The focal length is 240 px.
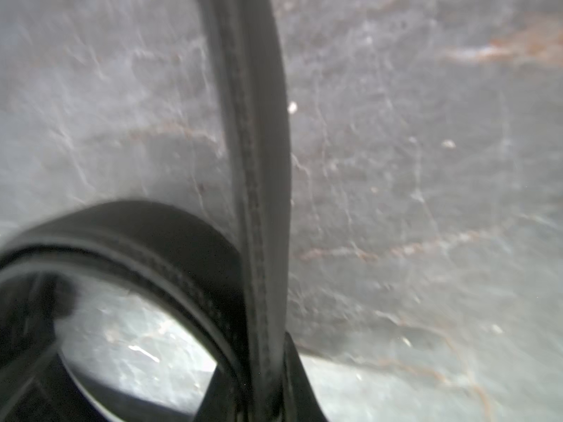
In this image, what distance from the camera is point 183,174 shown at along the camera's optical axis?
9.9 cm

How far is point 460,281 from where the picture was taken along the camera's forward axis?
94 mm

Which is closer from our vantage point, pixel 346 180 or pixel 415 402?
pixel 346 180

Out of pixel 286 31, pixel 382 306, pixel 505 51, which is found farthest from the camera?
pixel 382 306

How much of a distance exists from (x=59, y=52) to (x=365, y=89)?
0.130 m

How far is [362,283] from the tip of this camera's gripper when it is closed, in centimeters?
5.1

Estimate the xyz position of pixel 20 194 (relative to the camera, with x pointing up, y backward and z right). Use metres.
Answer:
(0.009, -0.125, -0.154)

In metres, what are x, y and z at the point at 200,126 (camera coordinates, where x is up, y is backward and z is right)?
(0.031, -0.092, -0.033)

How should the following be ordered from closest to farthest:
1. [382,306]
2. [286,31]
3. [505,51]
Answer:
[505,51] → [286,31] → [382,306]

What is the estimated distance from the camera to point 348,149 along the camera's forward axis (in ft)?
0.311

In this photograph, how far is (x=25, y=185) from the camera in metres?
0.123

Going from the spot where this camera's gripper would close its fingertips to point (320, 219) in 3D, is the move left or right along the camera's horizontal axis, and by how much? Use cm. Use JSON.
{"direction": "right", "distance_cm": 2.5}

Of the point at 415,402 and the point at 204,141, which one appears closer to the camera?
the point at 204,141

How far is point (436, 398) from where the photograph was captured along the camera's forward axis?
0.117 m

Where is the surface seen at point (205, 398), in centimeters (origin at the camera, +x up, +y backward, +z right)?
(-4.6, -6.1, -2.0)

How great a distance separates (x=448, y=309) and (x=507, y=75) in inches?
3.04

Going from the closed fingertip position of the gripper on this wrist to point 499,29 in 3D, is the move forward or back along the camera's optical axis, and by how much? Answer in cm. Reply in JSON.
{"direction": "back", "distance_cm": 2.7}

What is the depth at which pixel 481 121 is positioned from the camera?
75 mm

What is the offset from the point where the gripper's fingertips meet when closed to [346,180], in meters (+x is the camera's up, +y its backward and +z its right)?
(0.063, -0.004, 0.034)

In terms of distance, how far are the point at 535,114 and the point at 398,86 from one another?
3.5cm

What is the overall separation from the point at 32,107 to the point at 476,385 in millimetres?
237

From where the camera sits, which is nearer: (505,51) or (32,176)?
(505,51)

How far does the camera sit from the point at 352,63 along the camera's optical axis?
0.281ft

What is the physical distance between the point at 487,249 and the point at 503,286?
14mm

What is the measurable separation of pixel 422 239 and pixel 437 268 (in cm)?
1.2

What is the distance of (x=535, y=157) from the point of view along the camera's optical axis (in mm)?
72

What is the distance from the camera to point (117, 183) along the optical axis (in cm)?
10.7
